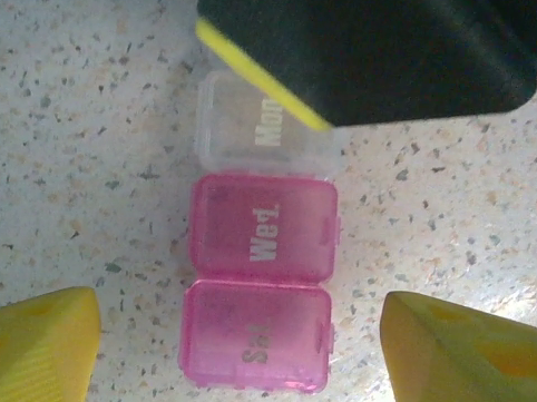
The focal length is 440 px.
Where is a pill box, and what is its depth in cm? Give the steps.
Position in the image: (259, 335)
Endpoints: (182, 331), (332, 340)
Size in the image = √((332 - 182)² + (340 - 331)²) = 150 px
Physical size ≈ 4.1 cm
Depth = focal length · physical size / size in the image = 440 · 4.1 / 150 = 12.0 cm
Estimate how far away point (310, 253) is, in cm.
11.8
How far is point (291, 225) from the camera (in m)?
0.118
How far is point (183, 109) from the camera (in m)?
0.142
